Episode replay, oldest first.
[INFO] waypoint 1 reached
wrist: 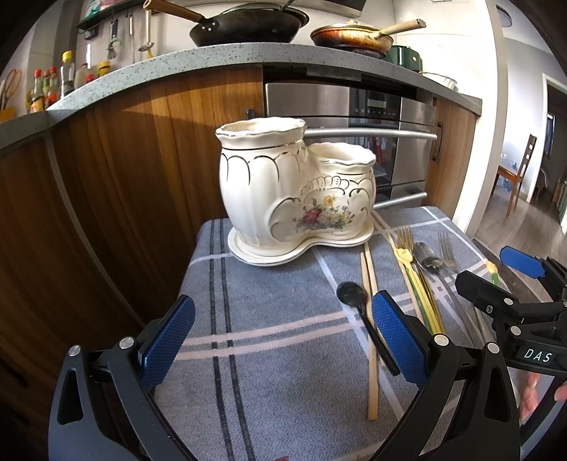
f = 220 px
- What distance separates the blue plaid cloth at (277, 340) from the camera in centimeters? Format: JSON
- {"result_cm": 17.6}
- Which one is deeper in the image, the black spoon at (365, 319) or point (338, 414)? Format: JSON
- {"result": "black spoon at (365, 319)"}
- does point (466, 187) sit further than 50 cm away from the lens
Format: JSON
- {"result": true}
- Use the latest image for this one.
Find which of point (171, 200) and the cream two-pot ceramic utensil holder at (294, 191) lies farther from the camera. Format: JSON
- {"result": "point (171, 200)"}
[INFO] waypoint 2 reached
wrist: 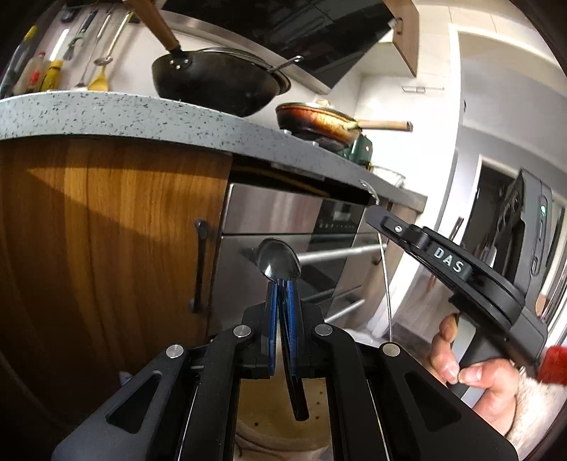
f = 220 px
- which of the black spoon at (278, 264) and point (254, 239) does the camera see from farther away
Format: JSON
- {"result": "point (254, 239)"}
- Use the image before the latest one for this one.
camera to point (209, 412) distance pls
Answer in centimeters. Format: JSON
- {"result_cm": 11.8}
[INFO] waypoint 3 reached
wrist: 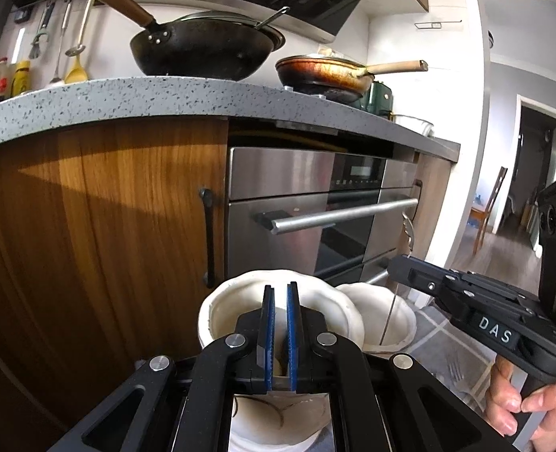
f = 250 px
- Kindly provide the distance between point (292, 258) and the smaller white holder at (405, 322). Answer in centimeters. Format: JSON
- {"result_cm": 29.9}
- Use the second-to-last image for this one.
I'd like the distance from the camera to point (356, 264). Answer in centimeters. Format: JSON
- {"result_cm": 65.1}
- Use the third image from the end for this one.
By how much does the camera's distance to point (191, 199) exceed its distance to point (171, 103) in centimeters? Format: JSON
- {"result_cm": 12.1}
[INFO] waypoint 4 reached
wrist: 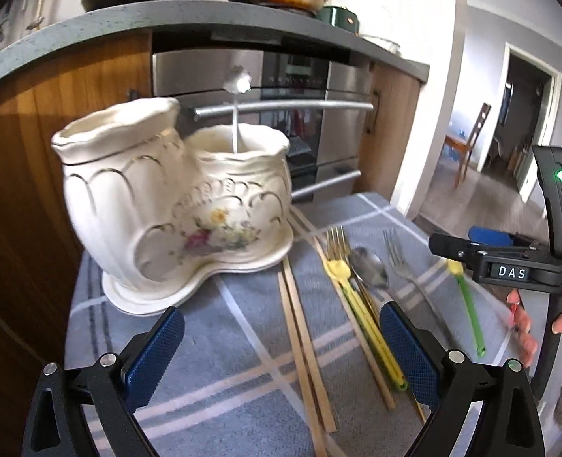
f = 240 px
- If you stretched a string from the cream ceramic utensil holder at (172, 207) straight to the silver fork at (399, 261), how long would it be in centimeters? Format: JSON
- {"result_cm": 23.5}
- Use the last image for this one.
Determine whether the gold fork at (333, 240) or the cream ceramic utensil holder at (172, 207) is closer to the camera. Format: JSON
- {"result": "cream ceramic utensil holder"}
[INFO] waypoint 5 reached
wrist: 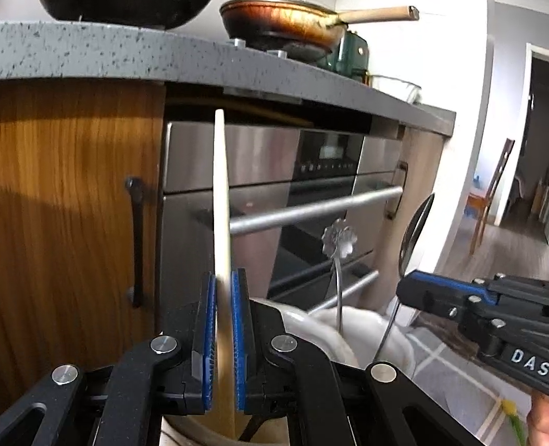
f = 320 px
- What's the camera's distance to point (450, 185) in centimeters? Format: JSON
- {"result_cm": 102.1}
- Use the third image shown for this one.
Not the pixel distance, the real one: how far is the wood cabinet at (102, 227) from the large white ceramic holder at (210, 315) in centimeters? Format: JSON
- {"result_cm": 22.0}
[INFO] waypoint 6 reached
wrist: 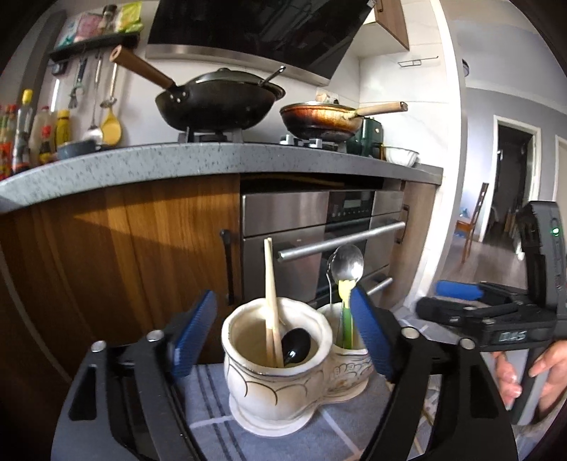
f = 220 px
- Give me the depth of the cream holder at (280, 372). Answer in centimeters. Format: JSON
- {"result_cm": 12.0}
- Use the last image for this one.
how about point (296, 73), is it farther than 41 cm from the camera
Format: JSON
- {"result": true}
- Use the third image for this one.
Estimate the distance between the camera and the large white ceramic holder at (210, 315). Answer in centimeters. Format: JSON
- {"result_cm": 11.5}
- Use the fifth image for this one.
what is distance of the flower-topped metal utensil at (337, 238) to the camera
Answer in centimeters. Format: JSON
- {"result_cm": 21.5}
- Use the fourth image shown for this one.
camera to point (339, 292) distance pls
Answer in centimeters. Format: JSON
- {"result_cm": 21.2}
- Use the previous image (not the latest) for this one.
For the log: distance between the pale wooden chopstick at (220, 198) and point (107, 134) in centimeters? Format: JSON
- {"result_cm": 16.8}
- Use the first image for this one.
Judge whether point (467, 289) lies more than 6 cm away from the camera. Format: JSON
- {"result": true}
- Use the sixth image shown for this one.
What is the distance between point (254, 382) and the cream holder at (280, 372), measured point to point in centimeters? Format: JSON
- {"result_cm": 2.7}
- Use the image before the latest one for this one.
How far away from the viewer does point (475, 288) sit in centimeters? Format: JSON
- {"result_cm": 15.7}
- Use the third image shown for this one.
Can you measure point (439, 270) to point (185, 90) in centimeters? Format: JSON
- {"result_cm": 28.1}
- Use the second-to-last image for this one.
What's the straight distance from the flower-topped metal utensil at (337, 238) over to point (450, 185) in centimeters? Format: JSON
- {"result_cm": 101.0}
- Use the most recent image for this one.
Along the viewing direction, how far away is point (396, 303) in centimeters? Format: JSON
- {"result_cm": 103.0}
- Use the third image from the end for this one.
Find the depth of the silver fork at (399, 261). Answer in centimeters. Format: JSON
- {"result_cm": 25.1}
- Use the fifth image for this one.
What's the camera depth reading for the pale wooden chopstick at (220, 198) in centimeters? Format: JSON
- {"result_cm": 15.1}
